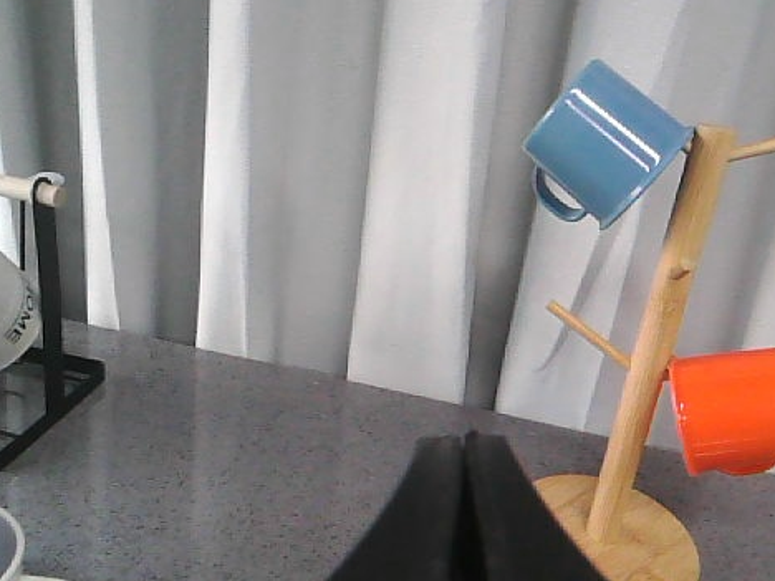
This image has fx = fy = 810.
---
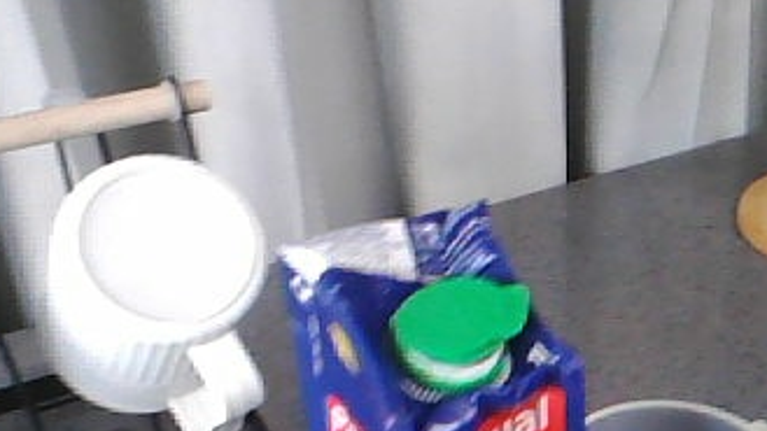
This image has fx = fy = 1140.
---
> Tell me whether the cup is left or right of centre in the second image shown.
Left
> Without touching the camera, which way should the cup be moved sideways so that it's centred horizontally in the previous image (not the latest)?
Left
